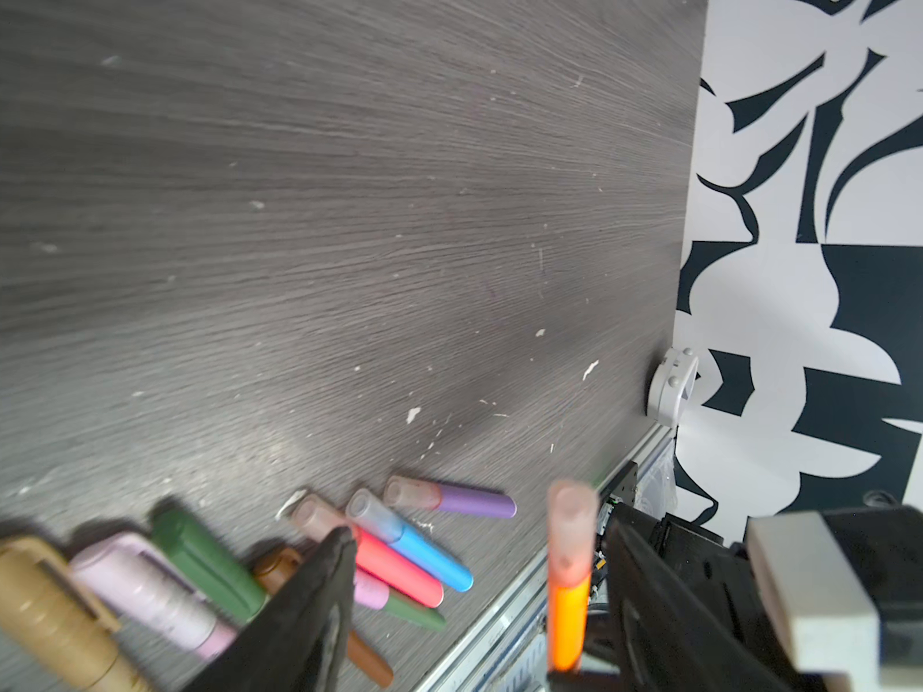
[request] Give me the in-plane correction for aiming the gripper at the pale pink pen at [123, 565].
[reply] Left 11.9 centimeters; down 3.8 centimeters.
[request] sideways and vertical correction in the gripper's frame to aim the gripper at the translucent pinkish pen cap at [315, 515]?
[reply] Left 7.5 centimeters; down 6.7 centimeters.
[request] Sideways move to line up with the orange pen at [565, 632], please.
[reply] Right 3.7 centimeters.
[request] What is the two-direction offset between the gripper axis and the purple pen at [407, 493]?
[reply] Left 3.8 centimeters; down 9.3 centimeters.
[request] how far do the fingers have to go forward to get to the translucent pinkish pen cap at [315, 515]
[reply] Around 6.6 centimeters.
